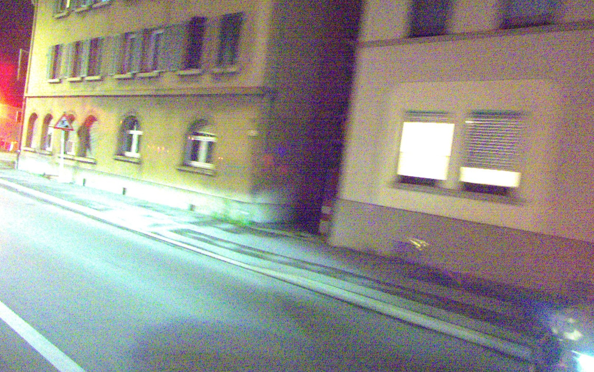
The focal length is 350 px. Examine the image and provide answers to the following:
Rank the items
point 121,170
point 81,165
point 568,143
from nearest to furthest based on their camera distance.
point 568,143 < point 121,170 < point 81,165

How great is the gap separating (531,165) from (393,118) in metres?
2.88

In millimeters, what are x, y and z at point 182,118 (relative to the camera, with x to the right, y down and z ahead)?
(-3896, -2220, 12031)

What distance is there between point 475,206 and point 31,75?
22313 millimetres

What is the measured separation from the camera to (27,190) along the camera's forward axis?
12088mm

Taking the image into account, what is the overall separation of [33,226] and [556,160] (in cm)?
1015

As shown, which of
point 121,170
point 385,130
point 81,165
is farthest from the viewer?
point 81,165

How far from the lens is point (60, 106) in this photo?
675 inches

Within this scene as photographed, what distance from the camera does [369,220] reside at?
788 centimetres

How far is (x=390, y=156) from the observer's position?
7.80 meters

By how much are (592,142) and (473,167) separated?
195cm

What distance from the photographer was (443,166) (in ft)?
24.2

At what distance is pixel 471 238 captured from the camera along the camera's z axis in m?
6.66

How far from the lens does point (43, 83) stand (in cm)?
1845

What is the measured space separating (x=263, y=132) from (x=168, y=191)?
4291mm

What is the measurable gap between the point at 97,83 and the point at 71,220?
29.5 feet

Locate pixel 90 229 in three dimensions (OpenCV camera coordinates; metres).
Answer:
(-4.41, 0.90, 7.63)

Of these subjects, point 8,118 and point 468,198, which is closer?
point 468,198

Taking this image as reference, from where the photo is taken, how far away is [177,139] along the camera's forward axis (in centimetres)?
1212

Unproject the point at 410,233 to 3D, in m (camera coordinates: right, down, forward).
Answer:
(2.45, 0.98, 7.33)

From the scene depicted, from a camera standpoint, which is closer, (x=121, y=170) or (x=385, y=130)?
(x=385, y=130)

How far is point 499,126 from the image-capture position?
6.78 m

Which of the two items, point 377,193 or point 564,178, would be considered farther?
point 377,193
